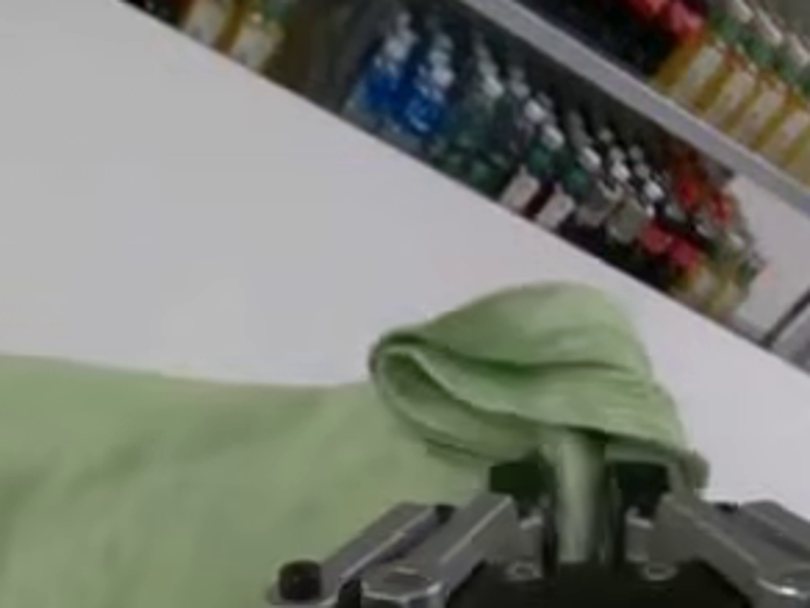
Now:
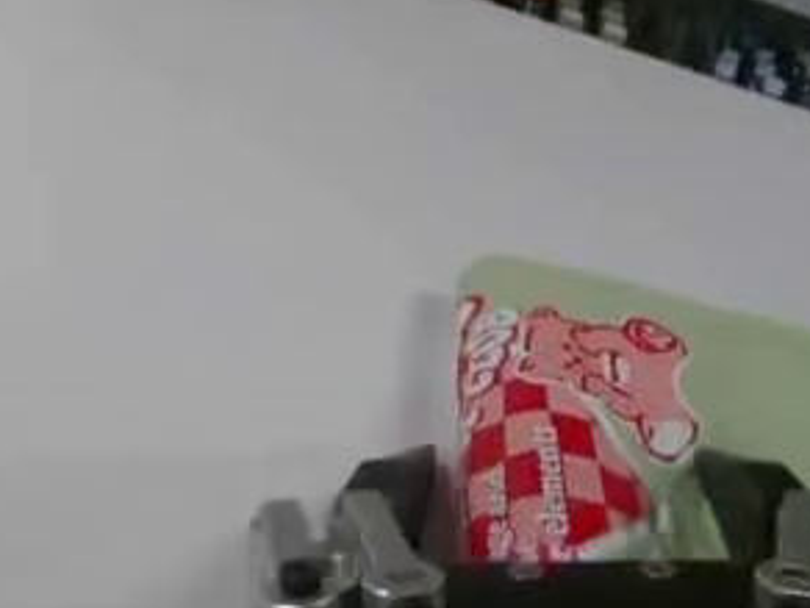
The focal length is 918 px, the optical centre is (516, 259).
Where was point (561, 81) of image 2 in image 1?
[45, 67]
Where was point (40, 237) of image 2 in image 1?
out of view
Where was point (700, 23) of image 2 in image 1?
out of view
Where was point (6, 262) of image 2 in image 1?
out of view
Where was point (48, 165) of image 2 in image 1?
out of view
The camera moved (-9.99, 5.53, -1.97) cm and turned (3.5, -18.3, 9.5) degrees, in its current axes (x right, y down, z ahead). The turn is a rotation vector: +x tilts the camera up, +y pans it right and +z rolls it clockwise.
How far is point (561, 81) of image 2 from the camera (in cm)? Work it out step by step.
Match in image 1: (45, 67)
Lens distortion: small
Corrected for the turn = (45, 67) rotated by (-3.5, 18.3, -9.5) degrees = (357, 190)
Disparity in x = 357 - 561 = -204 px
Pixels from centre = 357 - 516 = -159 px
Depth = (focal length × move right - pixels from centre × move ahead) / disparity = (918 × (-9.99) - (-159) × (-1.97)) / (-204) = (-9170.82 - 313.23) / (-204) = -9484.05 / (-204) = 46.5 cm
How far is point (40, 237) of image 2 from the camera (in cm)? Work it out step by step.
Match in image 1: out of view, so can't triangulate
Depth by eye ≈ 25.3 cm
